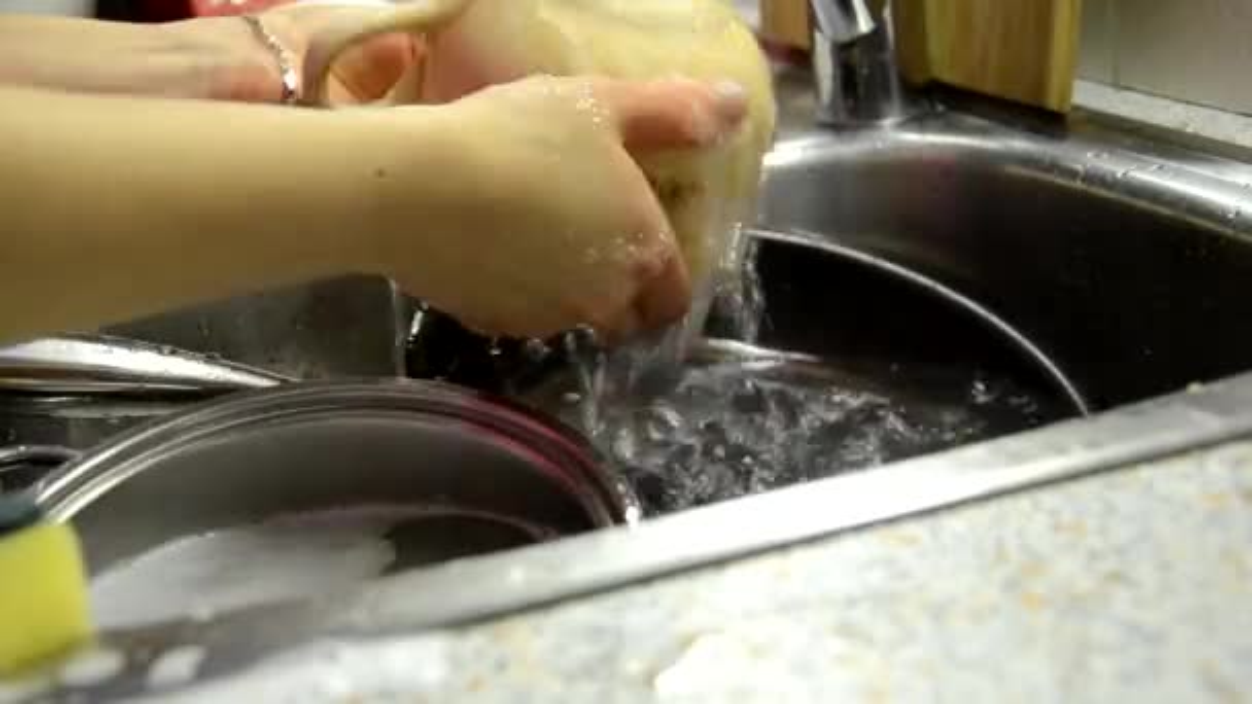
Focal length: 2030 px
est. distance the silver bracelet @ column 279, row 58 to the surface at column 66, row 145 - 0.297 metres
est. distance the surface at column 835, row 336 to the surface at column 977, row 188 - 0.108 metres
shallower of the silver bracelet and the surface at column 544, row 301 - the surface at column 544, row 301
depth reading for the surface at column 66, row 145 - 0.676 metres
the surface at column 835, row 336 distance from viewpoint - 1.083 metres
